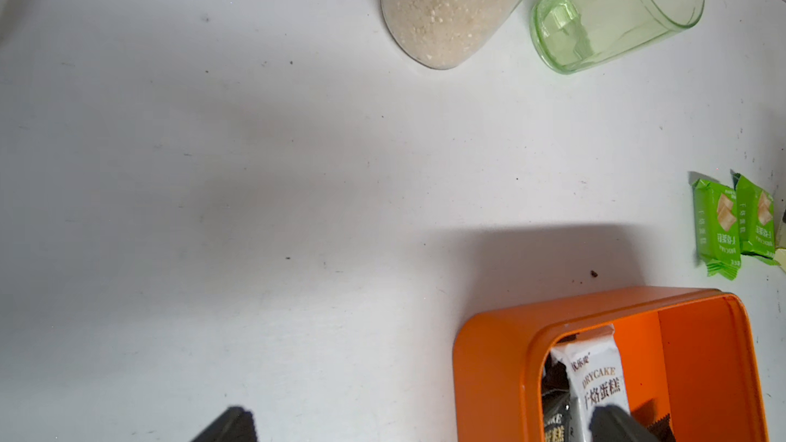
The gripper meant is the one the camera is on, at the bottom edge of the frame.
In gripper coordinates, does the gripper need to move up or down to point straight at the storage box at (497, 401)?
Go down.

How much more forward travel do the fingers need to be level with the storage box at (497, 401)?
Approximately 1.9 inches.

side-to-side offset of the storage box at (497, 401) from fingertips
That's 1.3 inches to the right.

